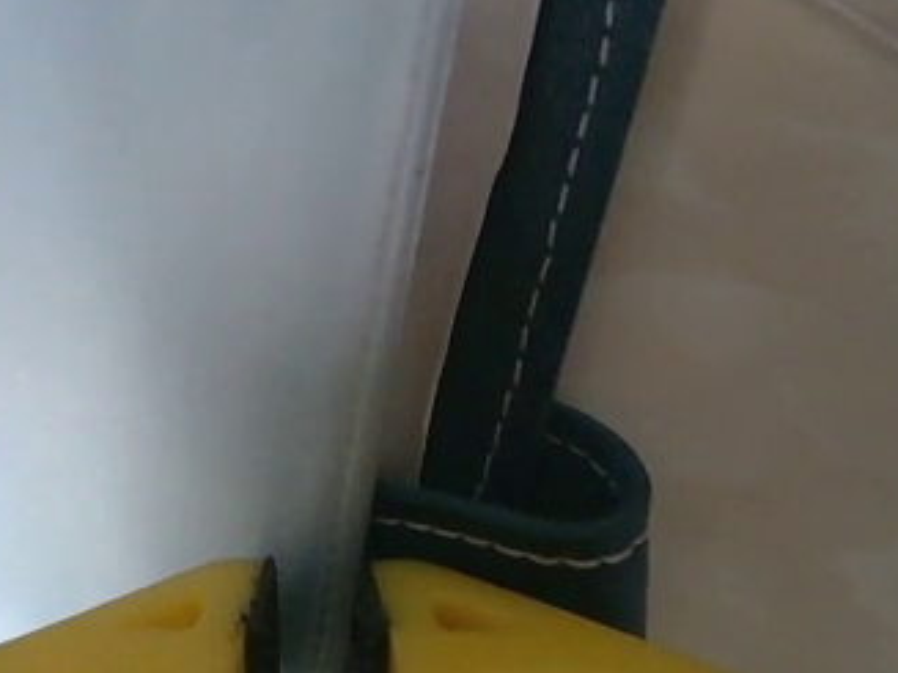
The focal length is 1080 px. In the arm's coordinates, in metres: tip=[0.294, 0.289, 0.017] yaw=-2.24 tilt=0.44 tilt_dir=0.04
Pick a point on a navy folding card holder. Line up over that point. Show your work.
Navy folding card holder: pixel (558, 221)
Going straight down, the gripper lands at: (323, 612)
Error right in the image ≈ 0.018 m
Error up in the image ≈ 0.035 m
Image right, in the arm's axes = (cos(yaw), sin(yaw)) = (cos(-2.24), sin(-2.24)) = (-0.620, -0.784)
Image up, in the arm's axes = (-sin(yaw), cos(yaw)) = (0.784, -0.620)
Move = error right × image right + error up × image up = 0.018 × (-0.620, -0.784) + 0.035 × (0.784, -0.620) = (0.016, -0.036) m
Target = tip + move = (0.294, 0.289) + (0.016, -0.036) = (0.310, 0.253) m
Distance to move = √(0.016² + (-0.036)²) = 0.039 m
Lined up already (within 0.02 m)? 0.039 ≥ 0.02, so no
